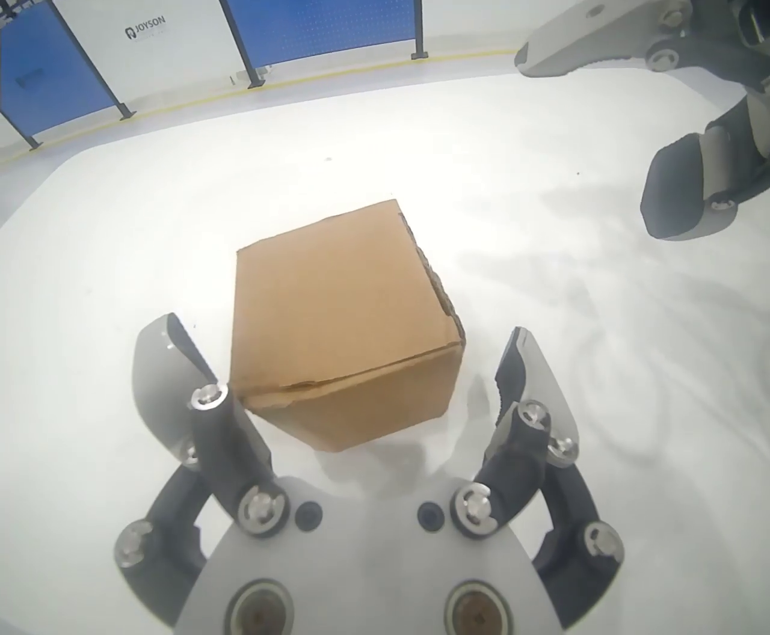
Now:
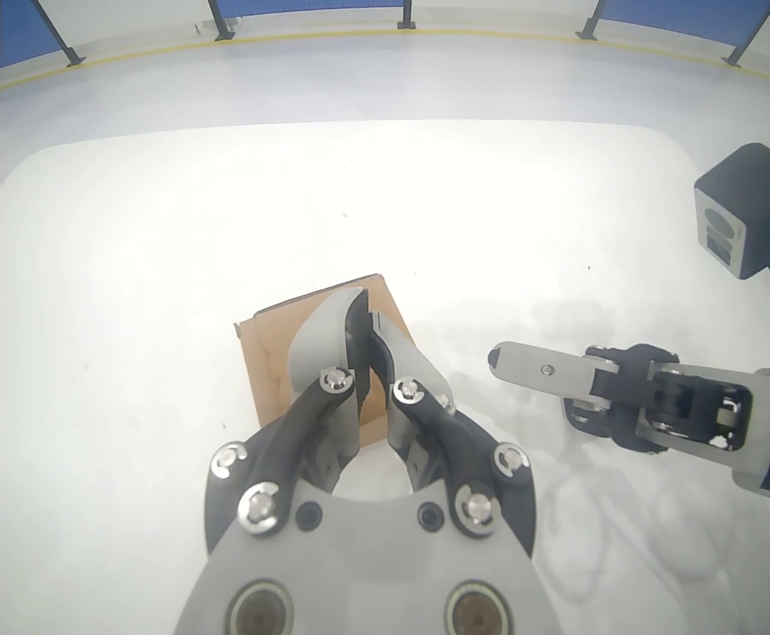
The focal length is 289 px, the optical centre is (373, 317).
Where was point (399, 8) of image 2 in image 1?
[412, 41]
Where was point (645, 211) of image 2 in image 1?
[639, 127]
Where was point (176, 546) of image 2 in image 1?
[131, 428]
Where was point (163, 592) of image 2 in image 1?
[109, 472]
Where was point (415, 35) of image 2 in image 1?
[428, 63]
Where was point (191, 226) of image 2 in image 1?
[194, 183]
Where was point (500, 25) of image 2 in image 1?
[511, 43]
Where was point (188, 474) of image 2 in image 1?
hidden
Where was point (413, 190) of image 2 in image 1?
[395, 133]
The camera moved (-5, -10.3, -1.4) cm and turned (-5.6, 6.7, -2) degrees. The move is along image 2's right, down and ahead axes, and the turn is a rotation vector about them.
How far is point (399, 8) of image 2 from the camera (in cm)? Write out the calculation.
Same point in image 1: (412, 41)
Lens distortion: too large to triangulate
Depth ≈ 212.6 cm
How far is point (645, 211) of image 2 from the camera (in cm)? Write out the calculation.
Same point in image 1: (639, 127)
Lens distortion: too large to triangulate
Depth ≈ 31.1 cm
